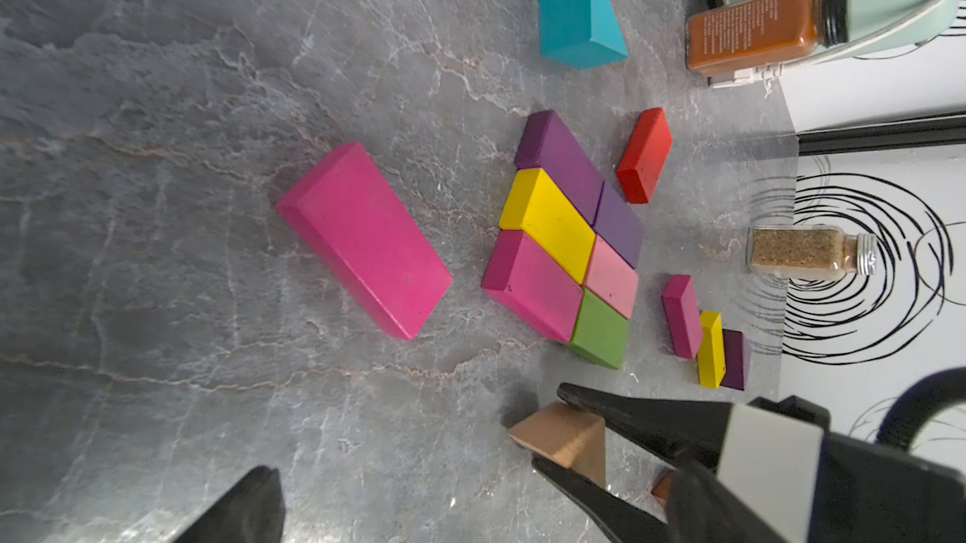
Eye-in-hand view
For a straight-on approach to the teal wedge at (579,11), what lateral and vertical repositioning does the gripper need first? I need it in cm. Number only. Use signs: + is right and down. +5.2, -7.8
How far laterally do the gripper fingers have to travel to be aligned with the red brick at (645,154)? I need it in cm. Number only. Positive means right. +11.4
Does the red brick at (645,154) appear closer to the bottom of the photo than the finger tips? no
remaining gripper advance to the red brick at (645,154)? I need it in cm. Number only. 22.2
